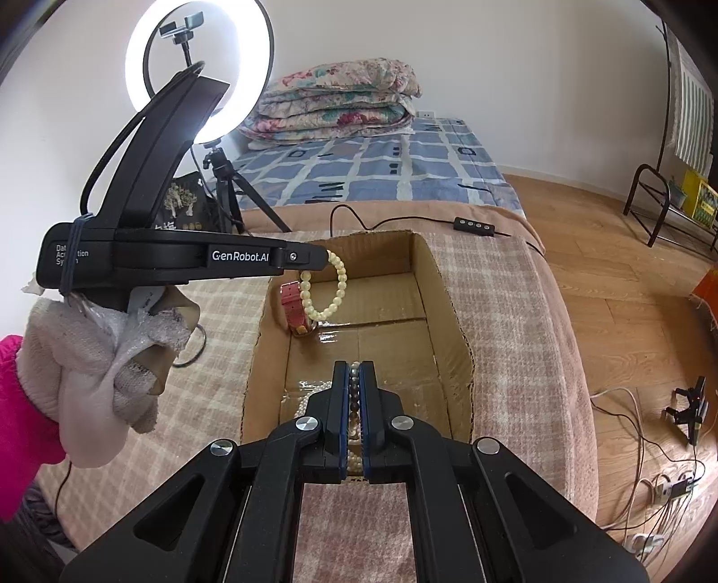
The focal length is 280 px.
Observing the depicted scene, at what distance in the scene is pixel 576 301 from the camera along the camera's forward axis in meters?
0.671

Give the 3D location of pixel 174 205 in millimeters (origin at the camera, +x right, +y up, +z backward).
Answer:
(-358, 187, -448)

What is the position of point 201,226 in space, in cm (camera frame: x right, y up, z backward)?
(-29.4, 13.9, -46.6)

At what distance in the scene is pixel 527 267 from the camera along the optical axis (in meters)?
0.331

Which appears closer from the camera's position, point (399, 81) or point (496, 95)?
point (399, 81)

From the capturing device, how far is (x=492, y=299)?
1.007 feet

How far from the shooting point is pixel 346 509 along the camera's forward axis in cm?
17.9

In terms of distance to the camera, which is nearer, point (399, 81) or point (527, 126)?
point (399, 81)

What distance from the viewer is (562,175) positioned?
1.180 m

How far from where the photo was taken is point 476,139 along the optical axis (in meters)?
0.848

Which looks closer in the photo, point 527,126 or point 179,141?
point 179,141

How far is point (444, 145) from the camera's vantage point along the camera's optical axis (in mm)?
805

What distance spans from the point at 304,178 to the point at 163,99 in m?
0.666

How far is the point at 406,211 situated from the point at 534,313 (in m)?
0.283

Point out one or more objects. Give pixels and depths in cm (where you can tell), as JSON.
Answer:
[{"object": "box", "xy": [450, 316], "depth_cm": 23.3}, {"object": "plaid cloth", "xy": [507, 314], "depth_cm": 28.8}, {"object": "ring light", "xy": [255, 60]}, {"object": "bracelet", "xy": [323, 287]}]

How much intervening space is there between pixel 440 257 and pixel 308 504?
341 mm

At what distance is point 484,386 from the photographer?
23.7cm

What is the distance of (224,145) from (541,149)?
1.634 metres
